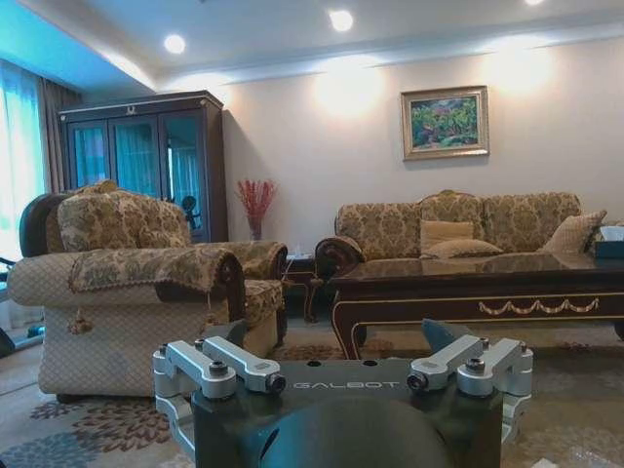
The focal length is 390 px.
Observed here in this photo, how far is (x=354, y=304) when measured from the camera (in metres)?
1.67

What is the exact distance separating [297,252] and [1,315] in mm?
2322

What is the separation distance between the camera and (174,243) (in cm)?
214.4

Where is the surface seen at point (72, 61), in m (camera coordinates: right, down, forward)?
(-2.141, -1.575, 3.369)

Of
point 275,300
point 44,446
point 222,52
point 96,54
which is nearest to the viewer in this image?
point 44,446

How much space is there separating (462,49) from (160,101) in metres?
2.91

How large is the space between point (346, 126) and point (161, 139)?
179.3cm

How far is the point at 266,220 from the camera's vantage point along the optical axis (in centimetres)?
395.1

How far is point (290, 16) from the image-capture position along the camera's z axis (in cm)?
324.4

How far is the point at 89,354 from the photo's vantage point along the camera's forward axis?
1.68 metres

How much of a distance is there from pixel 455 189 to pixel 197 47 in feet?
9.28

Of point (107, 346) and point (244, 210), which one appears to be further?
point (244, 210)

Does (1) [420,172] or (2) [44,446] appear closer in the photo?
(2) [44,446]

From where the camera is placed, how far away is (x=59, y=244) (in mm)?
1692

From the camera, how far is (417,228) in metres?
3.42

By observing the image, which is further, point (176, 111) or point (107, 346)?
point (176, 111)

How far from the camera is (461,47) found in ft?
11.99

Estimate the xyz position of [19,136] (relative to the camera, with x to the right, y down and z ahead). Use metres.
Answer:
(-2.786, -0.976, 3.604)

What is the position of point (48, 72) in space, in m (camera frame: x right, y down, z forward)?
(-2.538, -1.595, 3.630)

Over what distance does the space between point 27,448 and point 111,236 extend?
0.86 metres

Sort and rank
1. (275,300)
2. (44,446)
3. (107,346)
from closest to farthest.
(44,446), (107,346), (275,300)

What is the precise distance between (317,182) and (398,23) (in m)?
1.61

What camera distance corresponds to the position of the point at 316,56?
3.84 m
